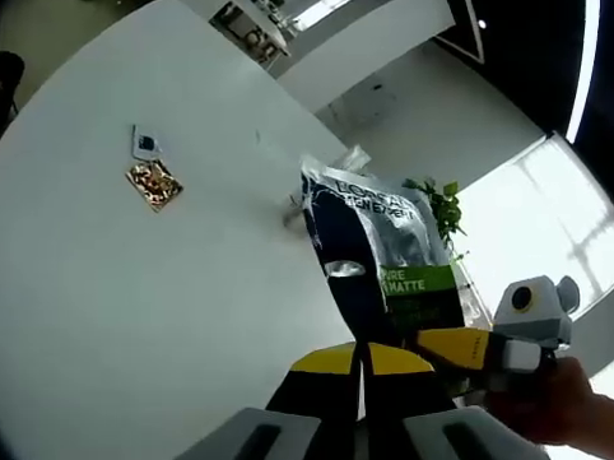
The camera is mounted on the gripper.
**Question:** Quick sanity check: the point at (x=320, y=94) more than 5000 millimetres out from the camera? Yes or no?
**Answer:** No

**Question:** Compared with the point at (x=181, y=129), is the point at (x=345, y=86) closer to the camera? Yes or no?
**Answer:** No

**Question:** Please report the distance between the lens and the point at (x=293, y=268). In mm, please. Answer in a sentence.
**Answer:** The point at (x=293, y=268) sits about 432 millimetres away.

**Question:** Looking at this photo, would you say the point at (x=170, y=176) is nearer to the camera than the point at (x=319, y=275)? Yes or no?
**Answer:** Yes

